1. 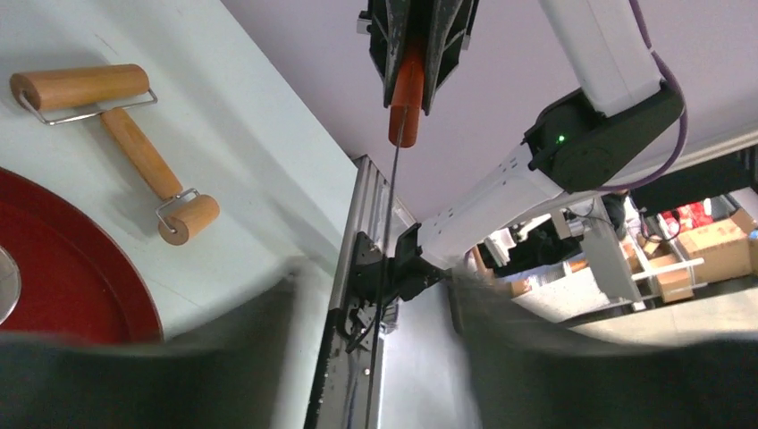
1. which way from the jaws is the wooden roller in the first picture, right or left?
left
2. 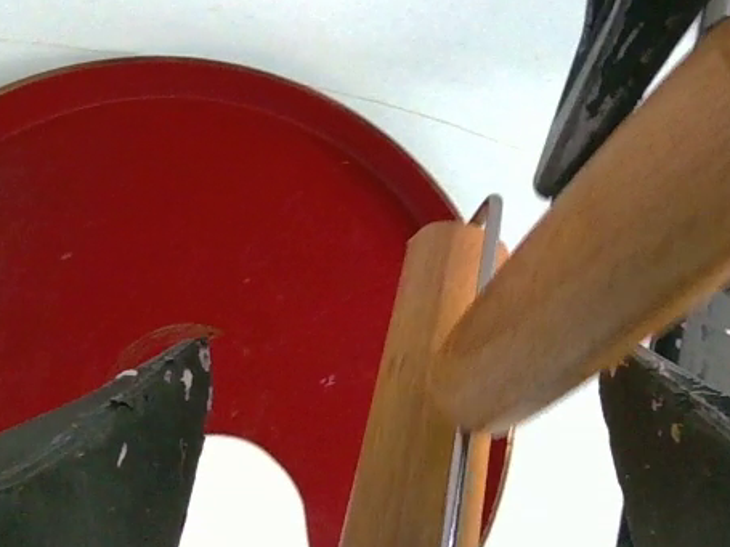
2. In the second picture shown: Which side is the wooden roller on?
right
